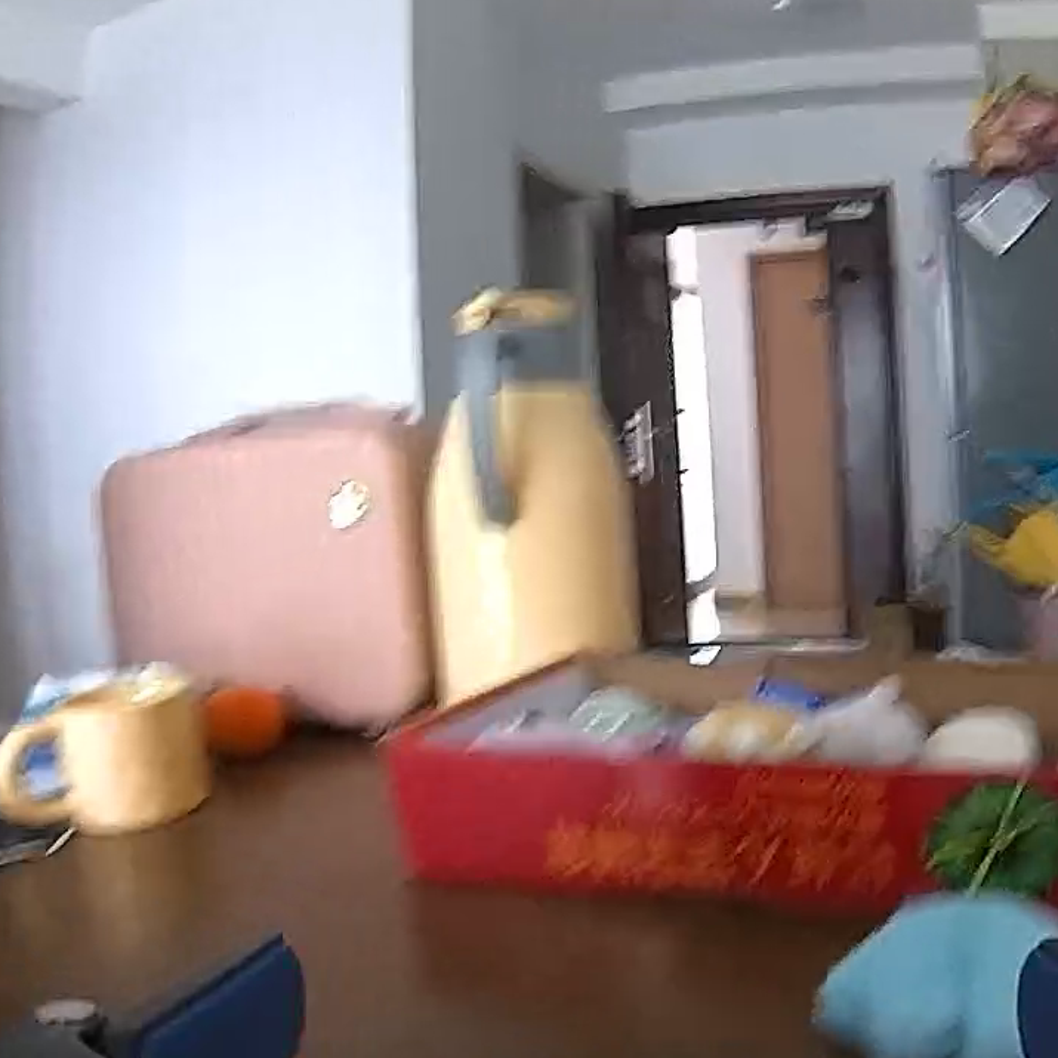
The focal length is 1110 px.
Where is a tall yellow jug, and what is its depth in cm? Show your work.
Pixel: (533, 545)
Endpoints: (429, 499), (626, 485)
Apparent size = √((626 − 429)² + (499 − 485)²) = 197 px
Physical size ≈ 13.4 cm
Distance from the camera = focal length × physical size ÷ apparent size = 1110 × 13.4 ÷ 197 = 75.5 cm
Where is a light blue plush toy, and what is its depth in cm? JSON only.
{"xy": [921, 999], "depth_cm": 32.9}
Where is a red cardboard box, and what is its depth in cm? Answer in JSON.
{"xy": [813, 838], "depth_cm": 45.3}
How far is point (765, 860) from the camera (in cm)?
46.3
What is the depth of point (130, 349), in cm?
323.7
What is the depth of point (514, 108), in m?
3.59
